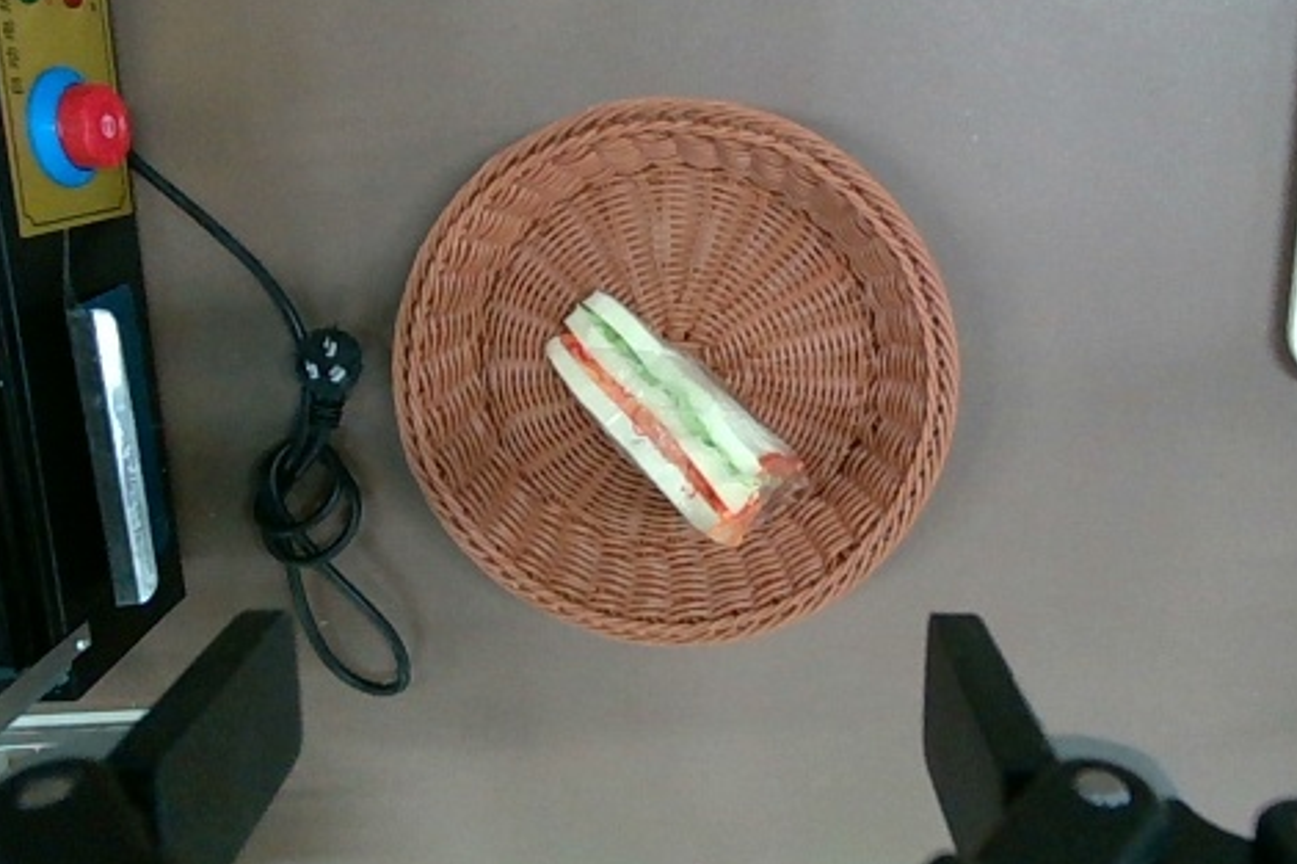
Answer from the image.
1. the red button how wide
a. 3 cm b. 7 cm
a
2. How wide must the gripper open to fit around the round reddish-brown wicker basket?
a. 29 cm b. 8 cm c. 15 cm
a
3. Tell me how far it is between the red button @ (x=78, y=125) and the round reddish-brown wicker basket @ (x=832, y=241).
a. 38 cm b. 9 cm c. 5 cm d. 19 cm
a
